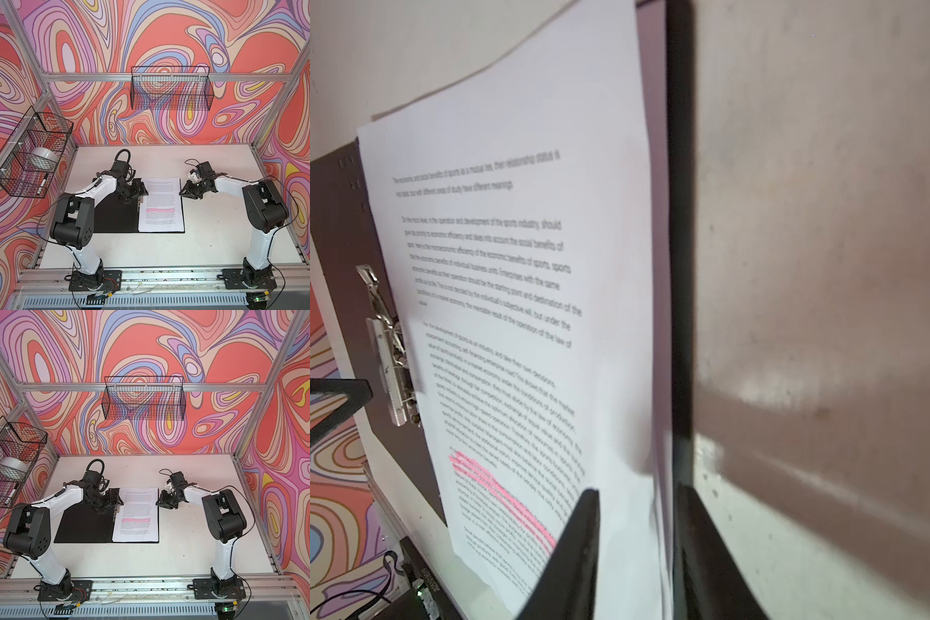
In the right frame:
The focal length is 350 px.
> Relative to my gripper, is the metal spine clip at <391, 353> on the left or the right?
left
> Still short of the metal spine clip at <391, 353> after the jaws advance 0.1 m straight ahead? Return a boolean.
true
